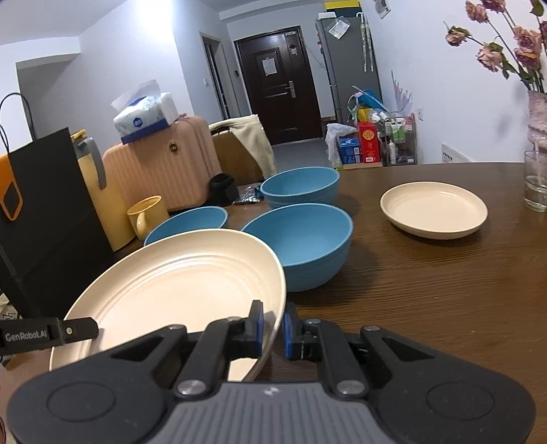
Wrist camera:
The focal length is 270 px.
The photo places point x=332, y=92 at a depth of 10 feet.
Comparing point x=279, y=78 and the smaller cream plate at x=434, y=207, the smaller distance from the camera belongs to the smaller cream plate at x=434, y=207.
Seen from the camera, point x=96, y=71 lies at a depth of 8 feet.
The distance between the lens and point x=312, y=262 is 1 foot.
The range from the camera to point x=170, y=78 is 8 feet.
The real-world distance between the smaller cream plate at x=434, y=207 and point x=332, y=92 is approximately 10 feet.
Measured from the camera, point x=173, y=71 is 8 feet away.
